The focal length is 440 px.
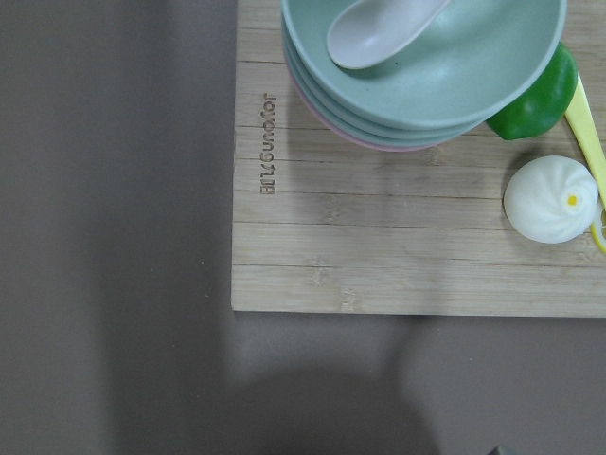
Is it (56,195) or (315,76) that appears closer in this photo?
(315,76)

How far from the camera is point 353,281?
31.7cm

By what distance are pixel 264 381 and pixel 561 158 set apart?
0.866 feet

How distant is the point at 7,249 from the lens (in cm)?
32.4

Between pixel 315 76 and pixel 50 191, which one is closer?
pixel 315 76

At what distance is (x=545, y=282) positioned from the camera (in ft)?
1.059

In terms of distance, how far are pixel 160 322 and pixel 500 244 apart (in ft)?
0.849

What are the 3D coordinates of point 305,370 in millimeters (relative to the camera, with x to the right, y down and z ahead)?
(1, 110, 336)

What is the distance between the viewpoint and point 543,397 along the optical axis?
343 millimetres

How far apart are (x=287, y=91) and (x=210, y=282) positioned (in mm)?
150

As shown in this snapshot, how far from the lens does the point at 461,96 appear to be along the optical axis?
0.233 meters

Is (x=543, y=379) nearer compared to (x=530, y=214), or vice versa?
(x=530, y=214)

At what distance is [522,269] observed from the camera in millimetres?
321

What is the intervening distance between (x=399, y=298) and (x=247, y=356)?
0.123 metres

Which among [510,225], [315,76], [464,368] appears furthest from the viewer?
[464,368]

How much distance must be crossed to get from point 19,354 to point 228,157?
0.216 metres

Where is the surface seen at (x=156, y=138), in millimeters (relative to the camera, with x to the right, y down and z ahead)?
(-109, -64, 323)

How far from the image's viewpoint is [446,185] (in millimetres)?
315

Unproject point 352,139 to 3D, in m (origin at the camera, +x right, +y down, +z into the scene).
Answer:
(0.028, -0.050, 0.253)

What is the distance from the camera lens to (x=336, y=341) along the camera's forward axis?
335mm

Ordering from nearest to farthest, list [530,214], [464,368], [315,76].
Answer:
[315,76]
[530,214]
[464,368]

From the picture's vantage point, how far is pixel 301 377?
33.6 cm

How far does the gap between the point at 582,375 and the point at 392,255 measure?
18.5cm
